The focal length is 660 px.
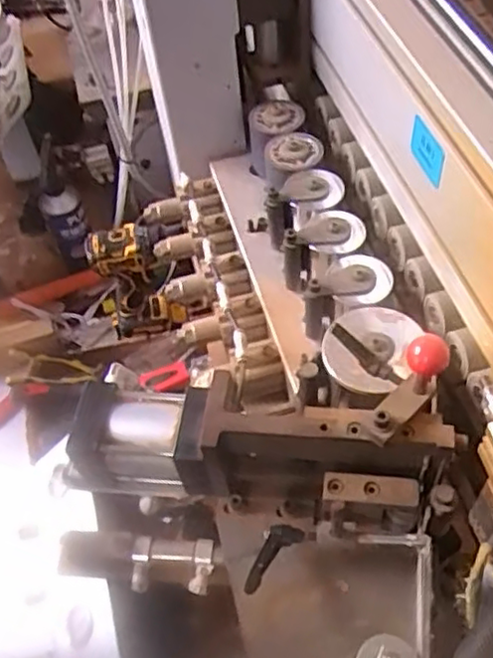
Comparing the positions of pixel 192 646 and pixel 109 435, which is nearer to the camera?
pixel 109 435

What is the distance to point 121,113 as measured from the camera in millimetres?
1005

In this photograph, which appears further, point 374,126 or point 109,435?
point 374,126

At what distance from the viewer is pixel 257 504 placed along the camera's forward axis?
23.50 inches

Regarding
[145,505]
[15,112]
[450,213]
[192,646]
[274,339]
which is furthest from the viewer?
[15,112]

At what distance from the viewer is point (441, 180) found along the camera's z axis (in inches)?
22.48

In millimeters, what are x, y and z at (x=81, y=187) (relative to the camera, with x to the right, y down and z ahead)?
(-281, -239, 1176)

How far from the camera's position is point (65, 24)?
53.39 inches

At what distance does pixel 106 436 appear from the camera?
588 mm

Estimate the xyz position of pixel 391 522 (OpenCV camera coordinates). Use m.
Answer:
(0.125, 0.167, 0.555)

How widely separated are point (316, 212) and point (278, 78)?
0.785 ft

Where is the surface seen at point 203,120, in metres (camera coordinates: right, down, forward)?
(-0.054, -0.263, 0.875)

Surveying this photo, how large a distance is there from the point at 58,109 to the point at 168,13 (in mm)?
614

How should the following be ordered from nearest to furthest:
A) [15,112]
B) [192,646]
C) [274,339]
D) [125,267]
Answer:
1. [274,339]
2. [192,646]
3. [125,267]
4. [15,112]

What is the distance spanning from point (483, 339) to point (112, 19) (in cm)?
73.3

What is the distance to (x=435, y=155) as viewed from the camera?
1.853ft

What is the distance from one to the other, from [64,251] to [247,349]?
1.868ft

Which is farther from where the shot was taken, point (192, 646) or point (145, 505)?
point (192, 646)

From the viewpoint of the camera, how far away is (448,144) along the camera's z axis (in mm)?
548

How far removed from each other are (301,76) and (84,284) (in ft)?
1.740

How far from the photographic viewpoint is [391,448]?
52.0 cm

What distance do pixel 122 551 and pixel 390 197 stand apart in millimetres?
447

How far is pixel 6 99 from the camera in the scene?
1312 mm
